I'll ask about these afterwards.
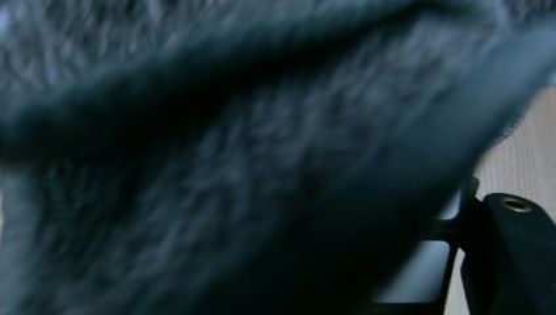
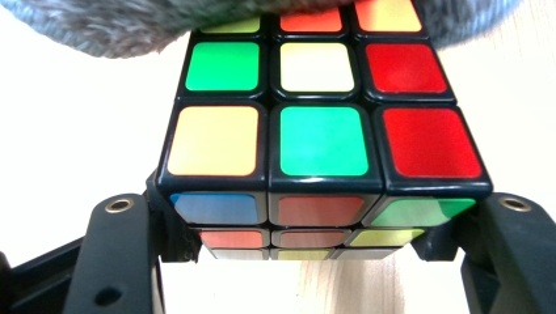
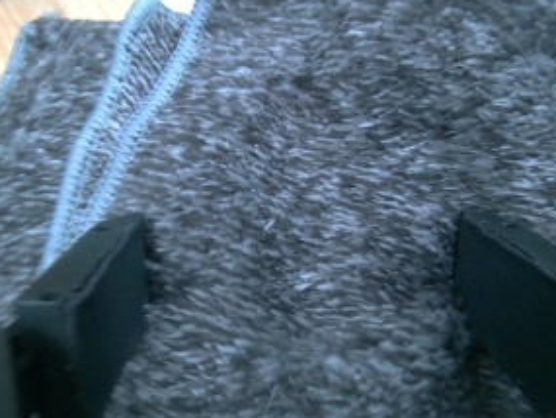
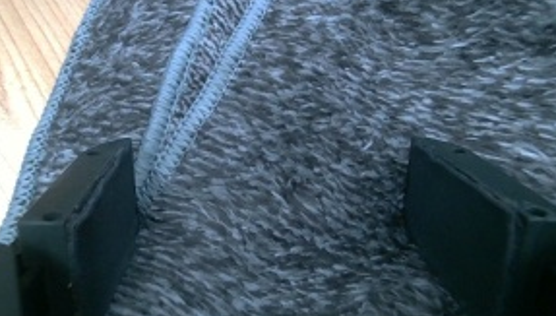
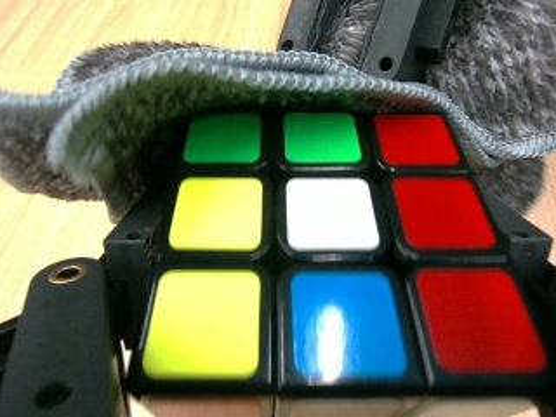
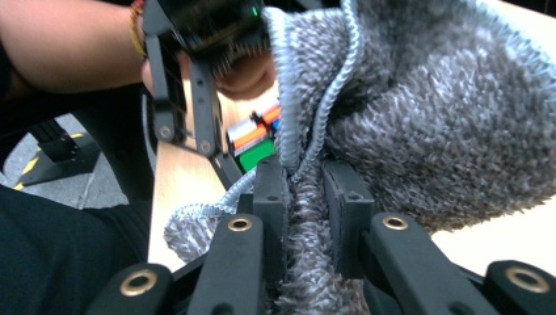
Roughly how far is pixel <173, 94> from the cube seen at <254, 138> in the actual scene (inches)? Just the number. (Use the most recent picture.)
2

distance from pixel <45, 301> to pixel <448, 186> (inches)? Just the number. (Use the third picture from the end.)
3

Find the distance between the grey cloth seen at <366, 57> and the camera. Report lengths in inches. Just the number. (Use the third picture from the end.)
4

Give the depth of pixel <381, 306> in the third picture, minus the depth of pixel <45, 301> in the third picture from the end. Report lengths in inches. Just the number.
1

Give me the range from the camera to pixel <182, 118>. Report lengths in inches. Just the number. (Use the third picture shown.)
4

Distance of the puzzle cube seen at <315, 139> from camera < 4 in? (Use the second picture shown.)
yes

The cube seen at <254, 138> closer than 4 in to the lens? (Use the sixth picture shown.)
no

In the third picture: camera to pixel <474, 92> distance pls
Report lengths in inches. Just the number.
4

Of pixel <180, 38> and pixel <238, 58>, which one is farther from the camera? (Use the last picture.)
pixel <238, 58>

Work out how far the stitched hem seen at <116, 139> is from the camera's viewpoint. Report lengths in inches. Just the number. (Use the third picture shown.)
4

